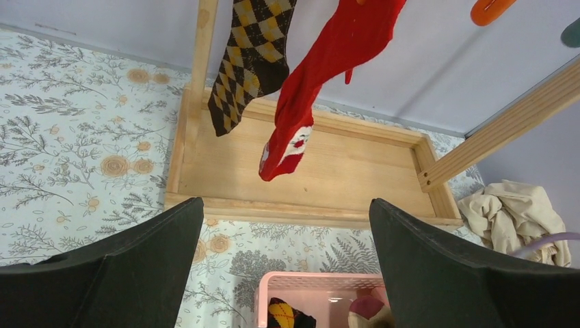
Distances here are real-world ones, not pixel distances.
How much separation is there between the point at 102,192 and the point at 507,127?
669 mm

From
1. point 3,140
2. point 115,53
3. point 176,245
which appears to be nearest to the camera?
point 176,245

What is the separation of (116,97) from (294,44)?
0.353m

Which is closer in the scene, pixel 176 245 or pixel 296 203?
pixel 176 245

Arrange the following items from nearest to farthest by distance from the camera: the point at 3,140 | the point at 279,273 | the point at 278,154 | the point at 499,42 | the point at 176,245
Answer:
the point at 176,245, the point at 278,154, the point at 279,273, the point at 3,140, the point at 499,42

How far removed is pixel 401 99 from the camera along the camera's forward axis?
0.763 m

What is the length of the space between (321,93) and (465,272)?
689 mm

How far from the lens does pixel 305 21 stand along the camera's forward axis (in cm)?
56.1

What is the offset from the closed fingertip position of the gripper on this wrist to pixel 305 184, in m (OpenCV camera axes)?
(0.028, 0.014, 0.416)

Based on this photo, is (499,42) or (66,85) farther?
(499,42)

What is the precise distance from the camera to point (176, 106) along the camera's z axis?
557 millimetres

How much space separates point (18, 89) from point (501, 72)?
98.3 cm

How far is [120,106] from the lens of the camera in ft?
1.685

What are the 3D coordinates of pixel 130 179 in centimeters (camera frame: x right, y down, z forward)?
(-25.2, 1.9, 45.6)

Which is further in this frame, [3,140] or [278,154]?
[3,140]

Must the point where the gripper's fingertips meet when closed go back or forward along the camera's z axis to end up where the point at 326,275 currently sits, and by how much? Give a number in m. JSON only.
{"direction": "forward", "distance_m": 0.253}

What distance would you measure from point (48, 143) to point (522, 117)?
0.756 metres

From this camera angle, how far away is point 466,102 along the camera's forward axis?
0.789 m

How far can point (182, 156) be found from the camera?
0.452m

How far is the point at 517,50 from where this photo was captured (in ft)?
2.147

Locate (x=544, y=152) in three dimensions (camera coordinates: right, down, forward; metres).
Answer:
(0.629, -0.036, 0.723)

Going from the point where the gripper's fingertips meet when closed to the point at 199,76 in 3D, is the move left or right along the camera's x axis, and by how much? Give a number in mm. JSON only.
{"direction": "left", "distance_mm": 107}

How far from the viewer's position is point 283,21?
0.289 m

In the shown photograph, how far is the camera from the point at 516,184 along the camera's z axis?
2.205 feet

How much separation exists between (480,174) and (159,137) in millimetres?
817

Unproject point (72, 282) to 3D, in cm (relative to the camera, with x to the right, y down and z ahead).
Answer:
(-4.6, 2.4, 6.0)

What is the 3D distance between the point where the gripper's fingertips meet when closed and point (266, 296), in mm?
253
